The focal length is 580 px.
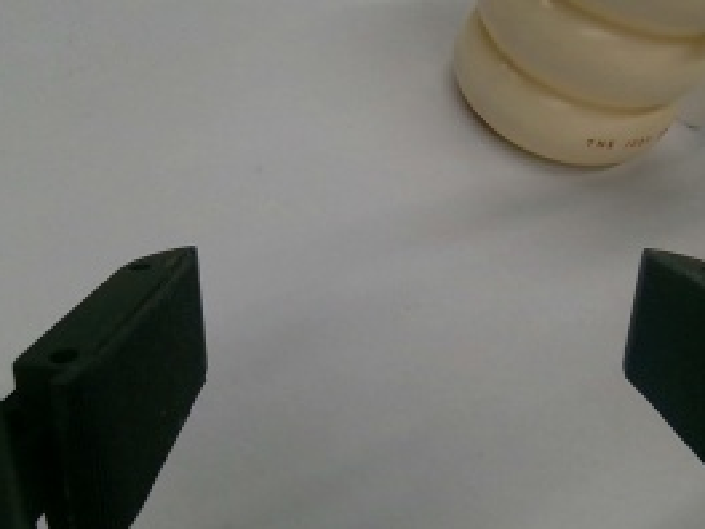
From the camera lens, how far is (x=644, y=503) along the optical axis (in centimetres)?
17.2

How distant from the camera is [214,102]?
0.242 m

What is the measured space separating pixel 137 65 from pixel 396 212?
127 mm

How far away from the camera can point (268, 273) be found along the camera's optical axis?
199mm

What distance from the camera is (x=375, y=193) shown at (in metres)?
0.227

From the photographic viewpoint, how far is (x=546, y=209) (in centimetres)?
23.6

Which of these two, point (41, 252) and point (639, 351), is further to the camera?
point (41, 252)

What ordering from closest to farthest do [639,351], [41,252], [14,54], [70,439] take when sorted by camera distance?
[70,439] < [639,351] < [41,252] < [14,54]

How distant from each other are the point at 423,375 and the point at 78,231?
0.124 meters

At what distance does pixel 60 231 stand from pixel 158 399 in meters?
0.133

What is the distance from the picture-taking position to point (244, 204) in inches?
8.44

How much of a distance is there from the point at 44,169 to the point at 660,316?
7.94 inches

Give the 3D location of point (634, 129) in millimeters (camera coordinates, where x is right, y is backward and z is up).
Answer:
(114, -230, 54)

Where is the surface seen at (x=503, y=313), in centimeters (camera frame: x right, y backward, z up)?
(5.4, -20.4, -1.8)

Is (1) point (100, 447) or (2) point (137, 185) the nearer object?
(1) point (100, 447)

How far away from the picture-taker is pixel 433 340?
19.3cm

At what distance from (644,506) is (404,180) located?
0.467 feet

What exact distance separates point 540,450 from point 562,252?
0.082 m

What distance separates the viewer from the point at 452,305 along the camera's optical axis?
202mm

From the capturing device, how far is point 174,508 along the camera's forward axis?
6.01 inches

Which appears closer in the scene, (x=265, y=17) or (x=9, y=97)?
(x=9, y=97)

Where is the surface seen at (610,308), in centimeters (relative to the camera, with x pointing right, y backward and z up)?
(9.7, -21.2, -1.7)

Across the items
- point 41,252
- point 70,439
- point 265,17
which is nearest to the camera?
point 70,439
